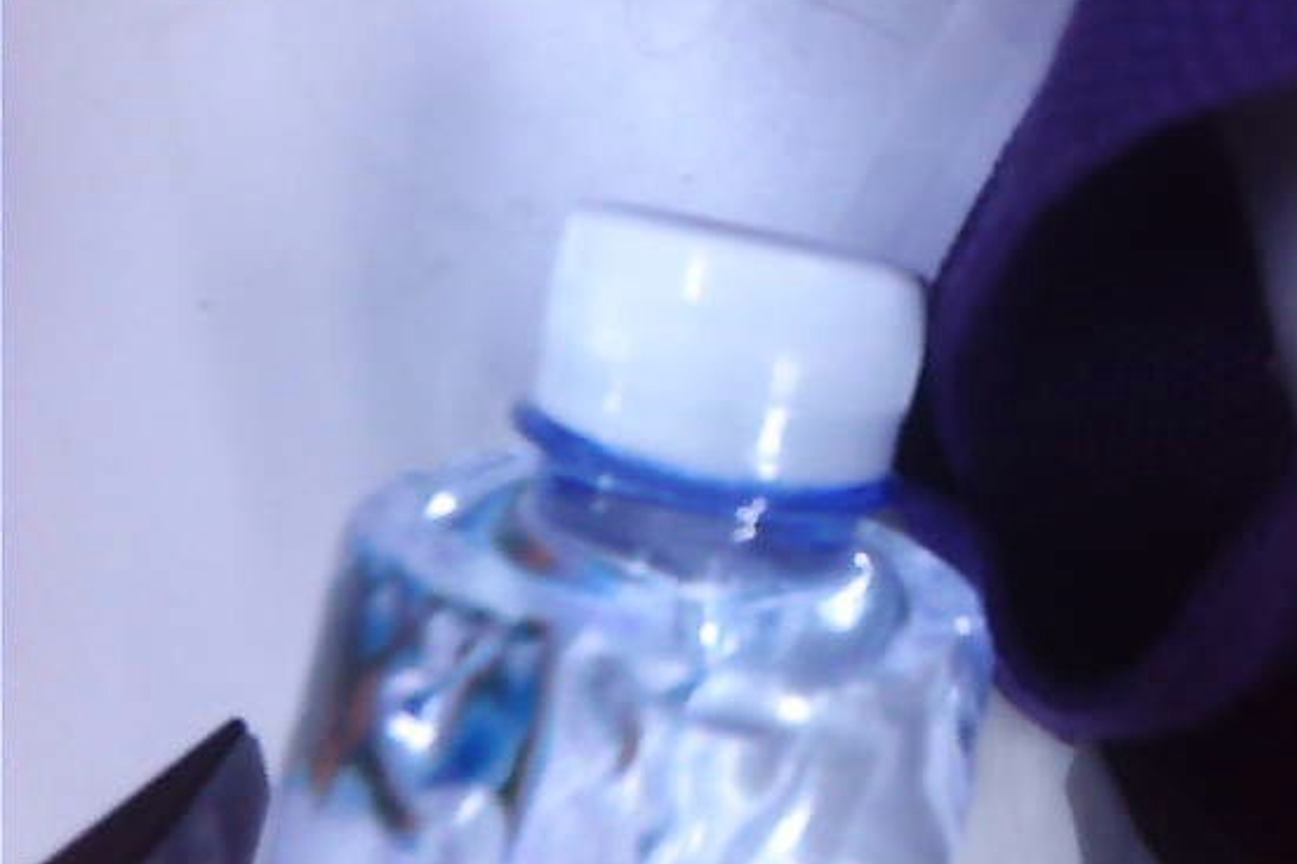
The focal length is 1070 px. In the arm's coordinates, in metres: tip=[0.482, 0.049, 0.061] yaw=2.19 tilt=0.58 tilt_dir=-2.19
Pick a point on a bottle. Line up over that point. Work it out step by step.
Bottle: pixel (629, 641)
Spot straight below the gripper: (666, 719)
Error right in the image ≈ 0.002 m
Error up in the image ≈ 0.012 m
Image right, in the arm's axes = (cos(yaw), sin(yaw)) = (cos(2.19), sin(2.19)) = (-0.580, 0.814)
Image up, in the arm's axes = (-sin(yaw), cos(yaw)) = (-0.814, -0.580)
Move = error right × image right + error up × image up = 0.002 × (-0.580, 0.814) + 0.012 × (-0.814, -0.580) = (-0.011, -0.005) m
Goal = tip + move = (0.482, 0.049) + (-0.011, -0.005) = (0.471, 0.044) m
Length of the move = √((-0.011)² + (-0.005)²) = 0.012 m
Lined up already (within 0.02 m)? 0.012 < 0.02, so yes
